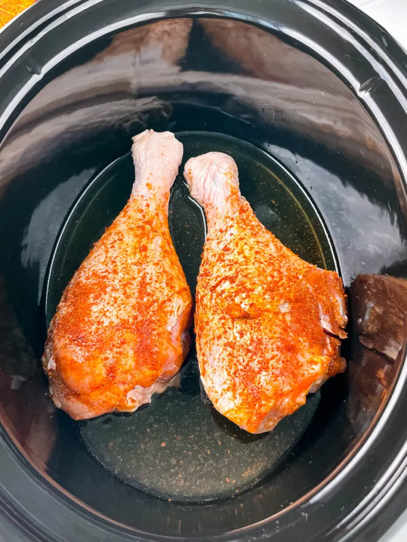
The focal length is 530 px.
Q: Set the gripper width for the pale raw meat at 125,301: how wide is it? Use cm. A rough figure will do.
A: 7
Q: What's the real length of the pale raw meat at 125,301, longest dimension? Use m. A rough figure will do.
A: 0.17
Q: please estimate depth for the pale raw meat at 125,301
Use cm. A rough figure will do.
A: 31
